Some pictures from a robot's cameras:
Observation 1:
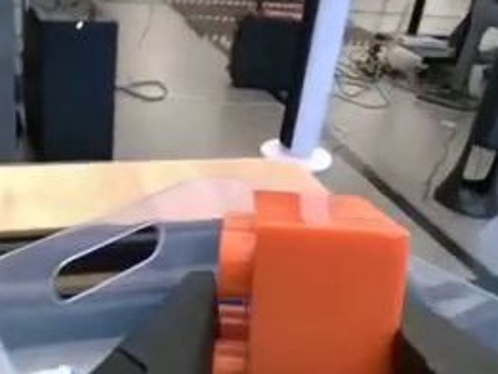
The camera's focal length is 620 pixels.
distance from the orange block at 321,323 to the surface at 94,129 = 198.1 centimeters
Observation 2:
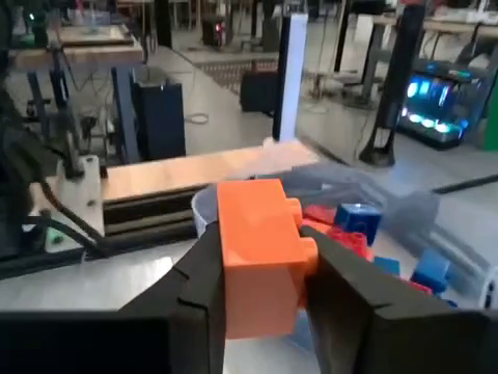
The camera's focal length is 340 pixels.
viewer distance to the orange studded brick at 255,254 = 8.1 centimeters
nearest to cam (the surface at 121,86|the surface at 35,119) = the surface at 121,86
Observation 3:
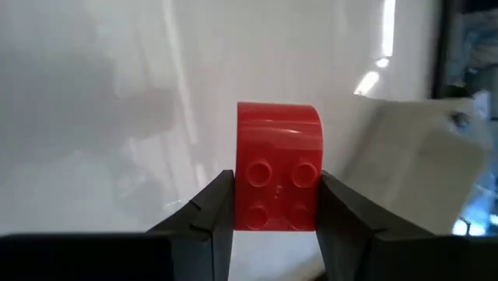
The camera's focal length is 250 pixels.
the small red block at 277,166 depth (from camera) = 9.2 centimeters
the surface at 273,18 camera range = 20.9 centimeters
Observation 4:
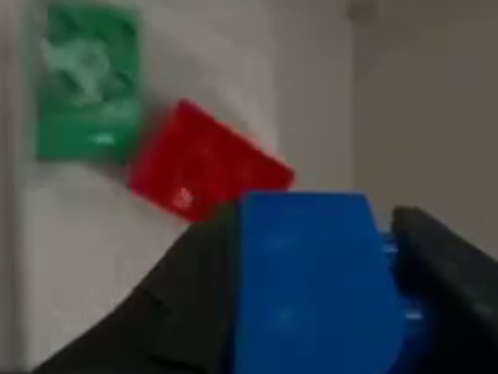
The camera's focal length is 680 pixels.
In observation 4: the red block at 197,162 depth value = 22.3 centimeters
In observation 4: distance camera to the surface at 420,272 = 8.7 centimeters
